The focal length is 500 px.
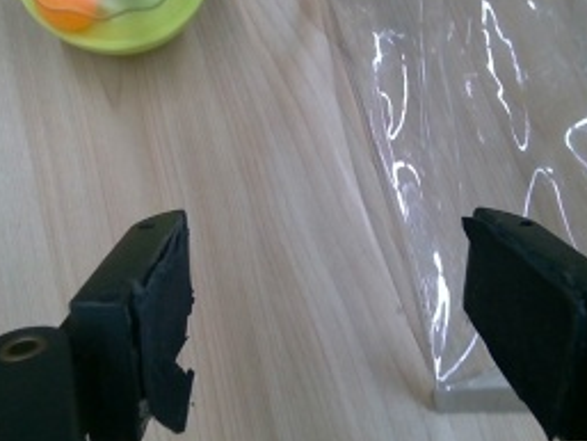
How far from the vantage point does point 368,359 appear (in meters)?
0.240

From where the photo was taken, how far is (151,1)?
20.2cm

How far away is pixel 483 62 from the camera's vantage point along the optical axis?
29.2 cm

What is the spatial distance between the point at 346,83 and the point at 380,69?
2.3 centimetres

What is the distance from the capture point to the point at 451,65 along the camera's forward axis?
287 mm

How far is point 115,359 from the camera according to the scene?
6.9 cm

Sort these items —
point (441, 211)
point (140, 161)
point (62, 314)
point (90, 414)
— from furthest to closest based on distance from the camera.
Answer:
point (441, 211), point (140, 161), point (62, 314), point (90, 414)

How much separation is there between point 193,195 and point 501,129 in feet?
0.586

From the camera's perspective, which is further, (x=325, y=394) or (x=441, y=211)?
(x=441, y=211)

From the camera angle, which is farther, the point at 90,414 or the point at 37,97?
the point at 37,97

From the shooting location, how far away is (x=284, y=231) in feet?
0.807

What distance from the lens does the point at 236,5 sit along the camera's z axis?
26.9 cm

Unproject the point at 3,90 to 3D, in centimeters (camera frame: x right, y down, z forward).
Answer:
(-13.9, -6.3, 23.4)

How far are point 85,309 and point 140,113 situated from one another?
19.6 cm

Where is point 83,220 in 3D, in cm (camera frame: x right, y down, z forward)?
(-9.8, 0.0, 22.9)

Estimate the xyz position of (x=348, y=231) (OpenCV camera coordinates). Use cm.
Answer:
(2.8, 0.6, 25.3)

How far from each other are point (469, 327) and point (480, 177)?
3.25 inches

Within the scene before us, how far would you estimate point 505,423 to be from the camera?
0.247m

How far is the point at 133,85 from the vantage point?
0.248 metres

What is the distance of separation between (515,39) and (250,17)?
6.38 inches

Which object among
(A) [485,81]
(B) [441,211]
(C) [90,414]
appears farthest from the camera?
(A) [485,81]

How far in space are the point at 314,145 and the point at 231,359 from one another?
4.51 inches

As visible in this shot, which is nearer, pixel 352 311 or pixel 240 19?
pixel 352 311
